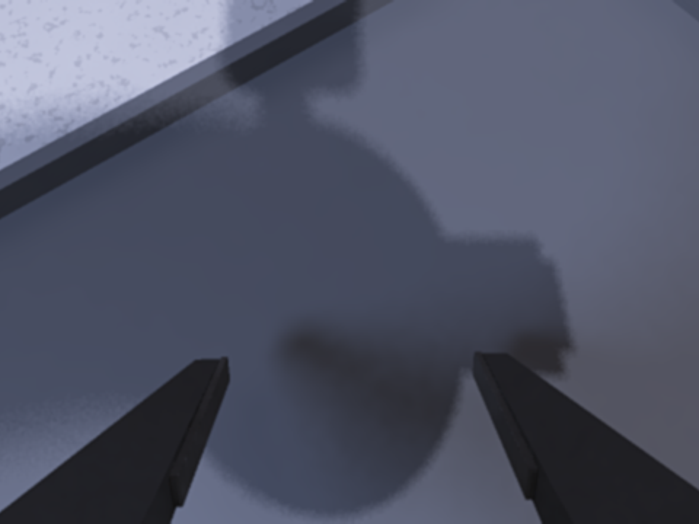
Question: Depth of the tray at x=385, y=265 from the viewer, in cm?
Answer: The estimated depth of the tray at x=385, y=265 from the camera is 13.4 cm.

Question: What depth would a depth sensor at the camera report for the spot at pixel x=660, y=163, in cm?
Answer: Relative to the camera, the spot at pixel x=660, y=163 sits at a depth of 13.8 cm.

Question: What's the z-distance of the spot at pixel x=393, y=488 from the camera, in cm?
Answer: From the lens, the spot at pixel x=393, y=488 is about 11.5 cm away.

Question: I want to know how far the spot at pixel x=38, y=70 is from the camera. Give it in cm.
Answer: The distance from the camera to the spot at pixel x=38, y=70 is 17.0 cm.

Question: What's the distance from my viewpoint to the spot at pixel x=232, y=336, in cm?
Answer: The camera's distance to the spot at pixel x=232, y=336 comes out to 13.0 cm.

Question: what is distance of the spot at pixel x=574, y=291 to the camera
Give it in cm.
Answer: The estimated depth of the spot at pixel x=574, y=291 from the camera is 12.7 cm.

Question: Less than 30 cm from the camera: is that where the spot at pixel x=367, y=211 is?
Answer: yep

